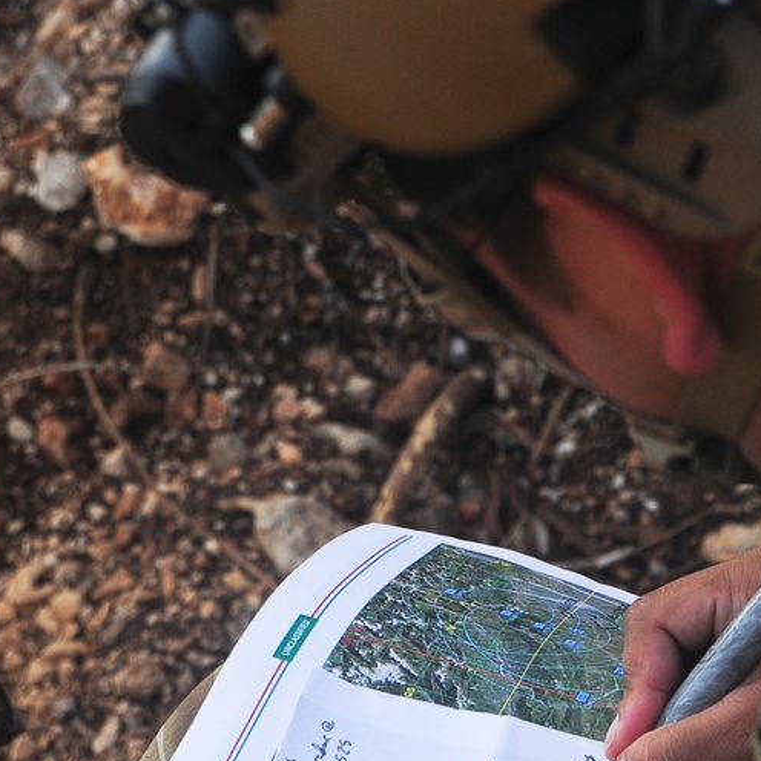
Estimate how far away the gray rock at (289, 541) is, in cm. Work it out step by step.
Opposite edges: (268, 559), (347, 520)
True size ≈ 12.0 cm
Size in pixels = √((347 - 268)² + (559 - 520)²) = 88 px
Focal length ≈ 1910 px
Distance = focal length × true size / size in pixels = 1910 × 12.0 / 88 = 260.5 cm
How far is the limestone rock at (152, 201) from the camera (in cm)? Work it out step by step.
Opposite edges: (83, 167), (195, 231)
True size ≈ 18.8 cm
Size in pixels = √((195 - 83)² + (231 - 167)²) = 129 px
Distance = focal length × true size / size in pixels = 1910 × 18.8 / 129 = 278.4 cm
